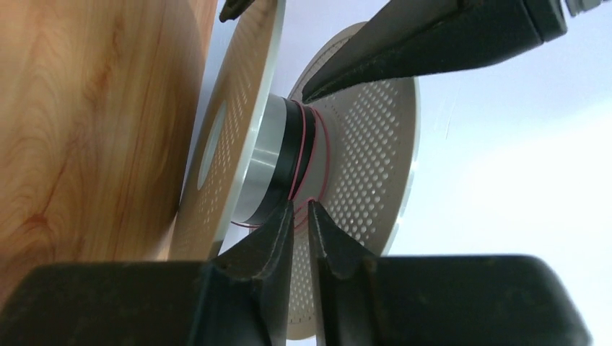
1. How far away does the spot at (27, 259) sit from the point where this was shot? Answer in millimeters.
104 millimeters
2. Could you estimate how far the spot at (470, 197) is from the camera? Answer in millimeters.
314 millimeters
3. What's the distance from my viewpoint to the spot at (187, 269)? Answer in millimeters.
34 millimeters
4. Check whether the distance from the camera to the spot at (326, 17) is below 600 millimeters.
yes
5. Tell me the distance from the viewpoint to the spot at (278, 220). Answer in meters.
0.115 meters
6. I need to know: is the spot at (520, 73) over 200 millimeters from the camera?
yes
